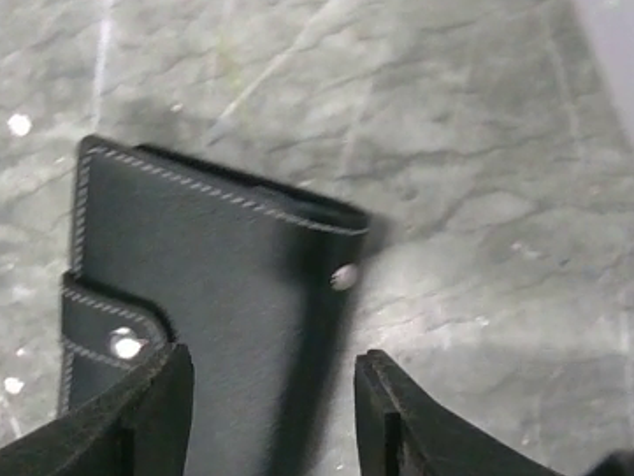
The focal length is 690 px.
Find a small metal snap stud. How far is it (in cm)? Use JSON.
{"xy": [129, 345], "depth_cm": 19.3}
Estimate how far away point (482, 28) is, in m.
0.154
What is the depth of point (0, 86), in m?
0.207
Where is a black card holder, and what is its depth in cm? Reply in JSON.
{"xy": [209, 257], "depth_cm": 17.8}
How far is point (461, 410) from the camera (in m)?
0.186
